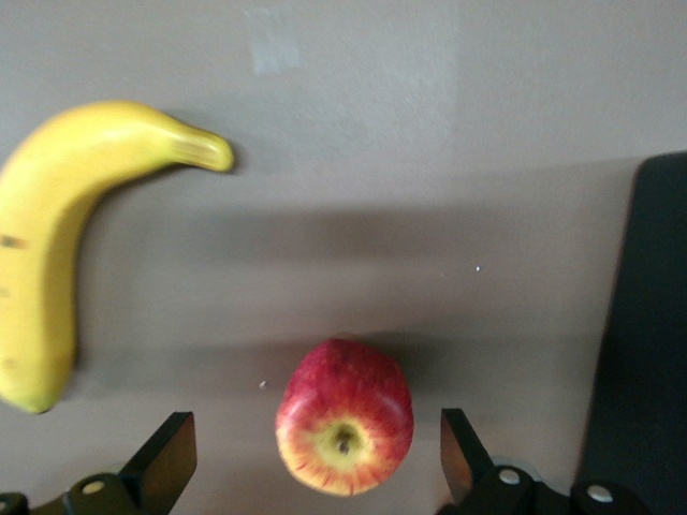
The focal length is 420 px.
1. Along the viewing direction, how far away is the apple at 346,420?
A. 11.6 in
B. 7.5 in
B. 7.5 in
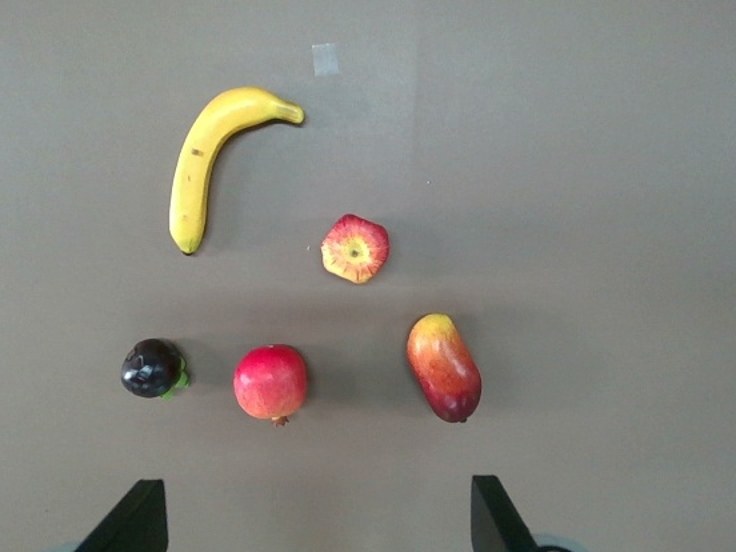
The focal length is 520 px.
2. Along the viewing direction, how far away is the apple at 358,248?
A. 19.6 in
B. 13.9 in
A. 19.6 in
